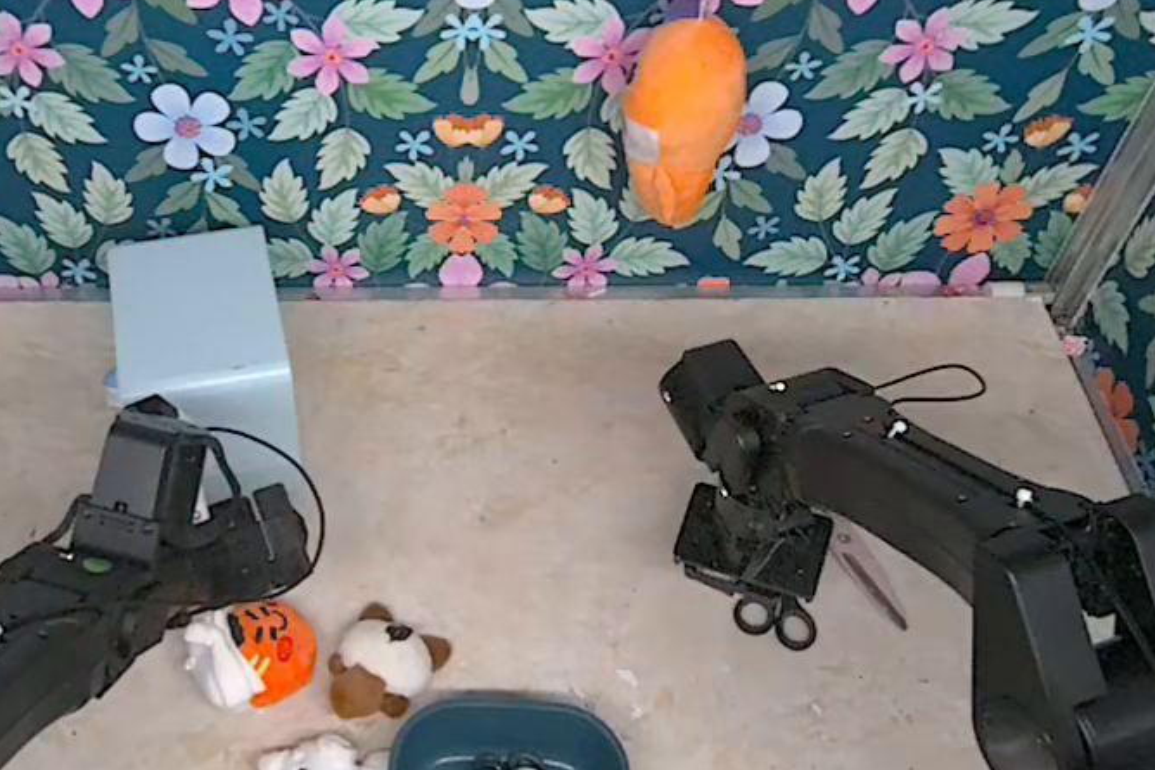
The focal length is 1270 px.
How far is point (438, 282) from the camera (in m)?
1.265
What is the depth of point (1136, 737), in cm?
54.8
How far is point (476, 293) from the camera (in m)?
1.260
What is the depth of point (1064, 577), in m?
0.553
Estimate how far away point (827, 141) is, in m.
1.140
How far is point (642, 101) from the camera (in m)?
0.989
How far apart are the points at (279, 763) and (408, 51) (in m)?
0.580
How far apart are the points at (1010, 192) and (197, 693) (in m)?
0.862
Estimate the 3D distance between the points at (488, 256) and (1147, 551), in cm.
75.0
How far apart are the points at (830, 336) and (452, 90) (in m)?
0.441
